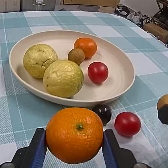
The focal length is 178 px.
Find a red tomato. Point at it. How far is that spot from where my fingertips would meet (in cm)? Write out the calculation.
Where the fingertips would meet: pixel (74, 133), depth ≈ 13.1 cm
Red tomato: pixel (127, 124), depth ≈ 21.1 cm
Ahead = object depth - fingertip depth = 21.1 - 13.1 = 8.0 cm
Right of the fingertips ≈ 6.6 cm
Down from the fingertips ≈ 1.1 cm
Straight-line distance = √(ahead² + right² + down²) = √(8.0² + 6.6² + 1.1²) = 10.4 cm
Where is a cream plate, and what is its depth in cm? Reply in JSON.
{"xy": [122, 68], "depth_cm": 32.5}
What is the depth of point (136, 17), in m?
2.109
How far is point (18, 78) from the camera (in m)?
0.237
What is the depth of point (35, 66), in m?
0.252
